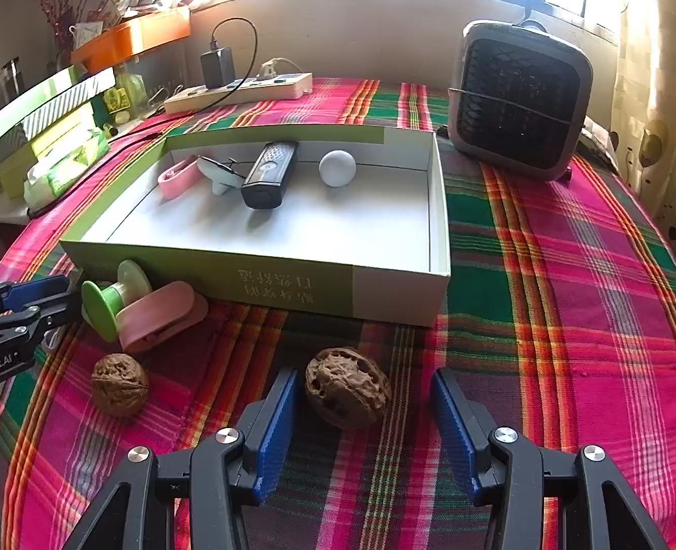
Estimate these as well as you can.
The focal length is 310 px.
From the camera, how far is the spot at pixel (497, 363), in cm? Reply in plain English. The depth at the spot at pixel (497, 363) is 12.3cm.
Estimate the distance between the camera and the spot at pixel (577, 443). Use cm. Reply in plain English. From the lens, the spot at pixel (577, 443) is about 9.1cm away.
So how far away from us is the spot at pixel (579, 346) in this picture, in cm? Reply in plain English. The spot at pixel (579, 346) sits 12.3cm from the camera.
